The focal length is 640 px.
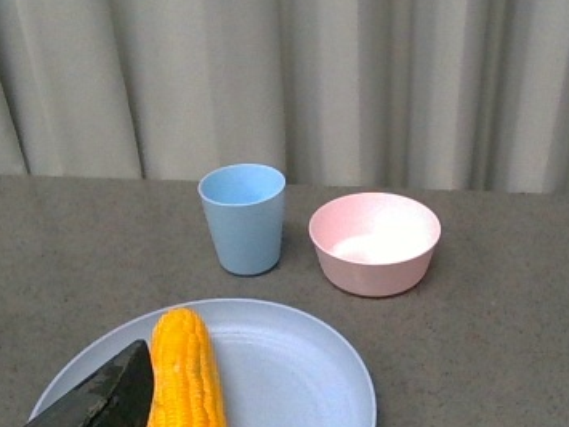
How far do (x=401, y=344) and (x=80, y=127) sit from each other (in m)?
0.455

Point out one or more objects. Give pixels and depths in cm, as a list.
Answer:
- corn [186,406]: 40.1 cm

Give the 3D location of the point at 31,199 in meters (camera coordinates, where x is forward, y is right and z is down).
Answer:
(0.758, -0.286, -0.015)

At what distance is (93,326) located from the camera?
555 mm

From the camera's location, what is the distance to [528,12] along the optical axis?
63.5 centimetres

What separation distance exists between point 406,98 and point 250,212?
0.883 ft

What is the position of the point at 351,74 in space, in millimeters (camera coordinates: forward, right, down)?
(683, 73, -149)

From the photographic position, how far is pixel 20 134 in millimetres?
796

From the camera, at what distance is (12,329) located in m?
0.559

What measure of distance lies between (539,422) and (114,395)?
0.412m

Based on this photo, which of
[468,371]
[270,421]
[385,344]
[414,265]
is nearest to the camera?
[270,421]

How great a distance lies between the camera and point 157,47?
27.82 inches

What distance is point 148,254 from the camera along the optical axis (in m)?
0.643

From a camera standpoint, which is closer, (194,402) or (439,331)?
(194,402)

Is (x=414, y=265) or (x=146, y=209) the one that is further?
(x=146, y=209)

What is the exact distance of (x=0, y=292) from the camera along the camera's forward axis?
606mm

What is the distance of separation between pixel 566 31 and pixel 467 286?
11.18 inches

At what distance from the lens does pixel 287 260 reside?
62.0cm
